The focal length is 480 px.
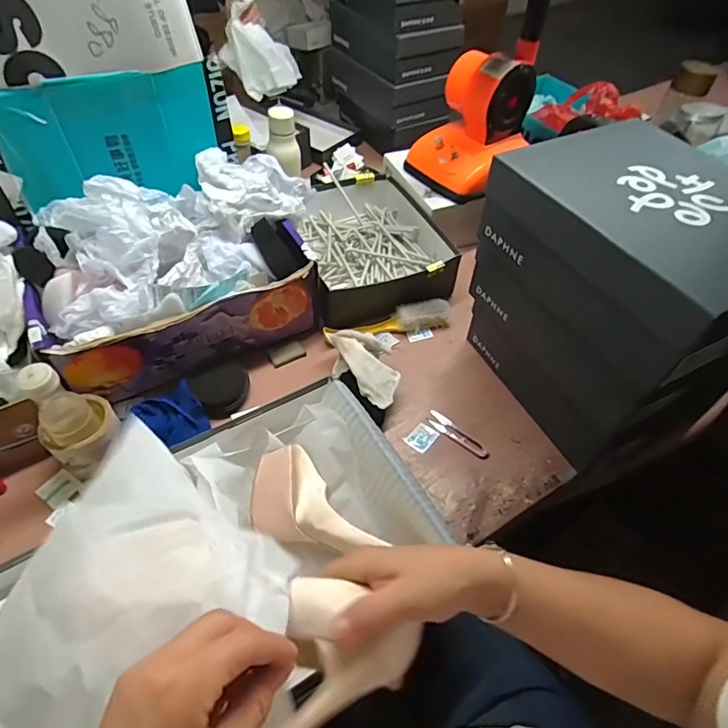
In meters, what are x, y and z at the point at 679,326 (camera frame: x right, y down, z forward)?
(0.281, -0.033, 0.428)

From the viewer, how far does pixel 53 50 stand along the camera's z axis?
0.640 metres

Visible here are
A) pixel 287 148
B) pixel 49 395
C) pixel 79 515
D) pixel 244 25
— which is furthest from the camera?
pixel 244 25

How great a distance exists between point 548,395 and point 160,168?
0.697 metres

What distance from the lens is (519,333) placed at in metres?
0.657

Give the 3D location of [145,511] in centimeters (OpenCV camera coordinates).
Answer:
(-17.3, 11.7, 38.2)

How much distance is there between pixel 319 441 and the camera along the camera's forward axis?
0.615 m

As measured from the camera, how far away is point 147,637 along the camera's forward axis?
284mm

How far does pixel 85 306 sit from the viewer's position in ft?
2.167

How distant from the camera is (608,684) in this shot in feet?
1.183

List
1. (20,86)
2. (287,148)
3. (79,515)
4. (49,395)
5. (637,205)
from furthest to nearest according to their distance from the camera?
(287,148), (20,86), (49,395), (637,205), (79,515)

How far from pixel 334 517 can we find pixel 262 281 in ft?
1.287

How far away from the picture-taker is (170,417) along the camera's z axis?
0.684m

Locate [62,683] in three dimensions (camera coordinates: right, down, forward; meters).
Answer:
(-0.182, 0.192, 0.290)

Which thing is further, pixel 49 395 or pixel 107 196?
pixel 107 196

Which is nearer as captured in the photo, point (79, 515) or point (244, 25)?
point (79, 515)

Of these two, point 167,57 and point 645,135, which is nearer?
point 645,135

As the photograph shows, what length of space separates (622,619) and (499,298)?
425 mm

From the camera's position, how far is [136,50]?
67.3 cm

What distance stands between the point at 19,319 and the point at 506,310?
2.199 feet

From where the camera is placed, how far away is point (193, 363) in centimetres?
74.9

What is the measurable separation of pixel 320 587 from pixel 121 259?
548 mm

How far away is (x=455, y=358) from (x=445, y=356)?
1.8 cm
